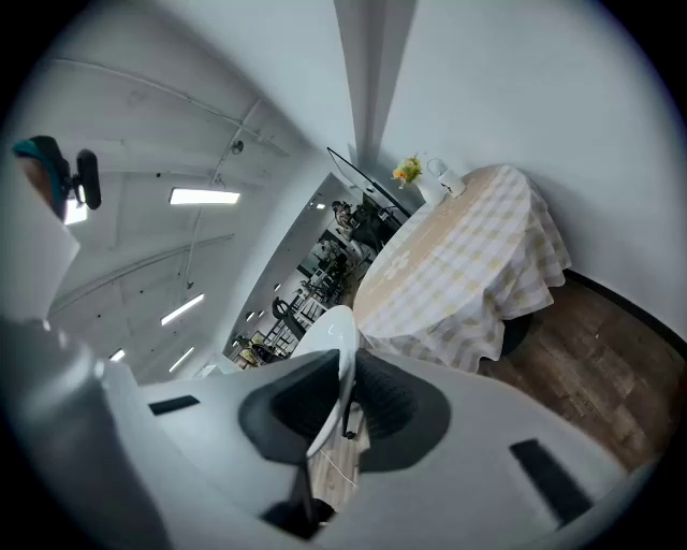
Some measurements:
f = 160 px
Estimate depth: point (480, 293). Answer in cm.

~28 cm.

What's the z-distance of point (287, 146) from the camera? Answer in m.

~2.69 m.

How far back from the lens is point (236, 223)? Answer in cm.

~356 cm.

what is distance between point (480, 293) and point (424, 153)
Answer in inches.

~40 in.

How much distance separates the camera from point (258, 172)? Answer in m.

~2.85 m.

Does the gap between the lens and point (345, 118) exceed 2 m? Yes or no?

No.

